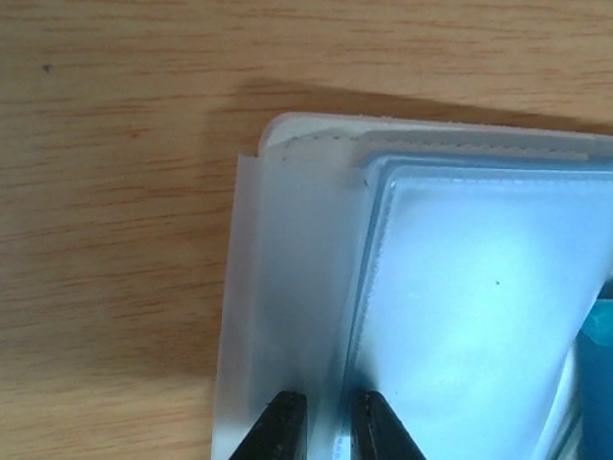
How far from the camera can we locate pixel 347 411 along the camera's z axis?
0.302 feet

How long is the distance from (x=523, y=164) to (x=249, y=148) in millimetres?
44

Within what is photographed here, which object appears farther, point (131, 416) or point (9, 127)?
point (131, 416)

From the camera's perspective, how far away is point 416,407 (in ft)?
0.32

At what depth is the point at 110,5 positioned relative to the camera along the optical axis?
0.211 ft

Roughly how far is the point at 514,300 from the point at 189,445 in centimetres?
7.4

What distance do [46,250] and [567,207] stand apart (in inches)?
3.41

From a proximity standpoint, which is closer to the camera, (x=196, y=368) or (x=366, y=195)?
(x=366, y=195)

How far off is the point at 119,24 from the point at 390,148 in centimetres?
4.1

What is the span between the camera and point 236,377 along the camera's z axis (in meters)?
0.09

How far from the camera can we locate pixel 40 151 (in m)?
0.07

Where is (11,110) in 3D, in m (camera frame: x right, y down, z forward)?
(-0.040, -0.016, 0.068)

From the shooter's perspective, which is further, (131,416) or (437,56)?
(131,416)

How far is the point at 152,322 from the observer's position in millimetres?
88

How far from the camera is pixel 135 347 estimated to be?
9.0 cm

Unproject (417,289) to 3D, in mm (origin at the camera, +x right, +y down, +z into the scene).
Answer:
(19, 10, 82)

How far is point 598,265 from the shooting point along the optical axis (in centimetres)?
8.8

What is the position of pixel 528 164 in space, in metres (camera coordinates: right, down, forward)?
(0.037, -0.011, 0.078)

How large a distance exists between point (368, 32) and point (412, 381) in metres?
0.06

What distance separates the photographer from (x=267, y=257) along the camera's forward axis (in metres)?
0.08
